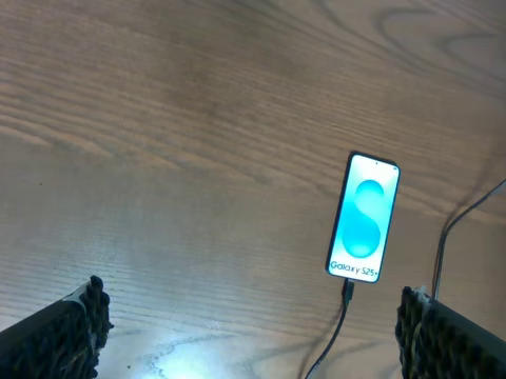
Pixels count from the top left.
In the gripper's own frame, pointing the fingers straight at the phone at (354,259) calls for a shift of 12.6 cm right and 20.0 cm down.
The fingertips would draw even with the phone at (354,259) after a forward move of 28.4 cm.
